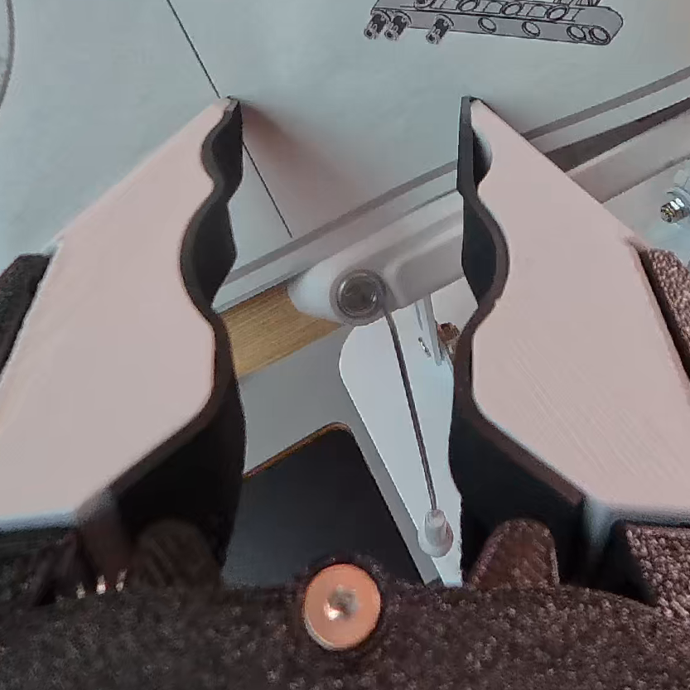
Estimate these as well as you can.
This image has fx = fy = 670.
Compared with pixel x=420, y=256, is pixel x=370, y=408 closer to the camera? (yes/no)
No
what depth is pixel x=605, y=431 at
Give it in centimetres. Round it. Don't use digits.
Seven centimetres
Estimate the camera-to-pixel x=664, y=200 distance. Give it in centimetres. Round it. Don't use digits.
Thirty-two centimetres
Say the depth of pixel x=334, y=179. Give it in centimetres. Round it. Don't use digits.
Fourteen centimetres
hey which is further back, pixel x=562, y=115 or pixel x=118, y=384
Pixel x=562, y=115
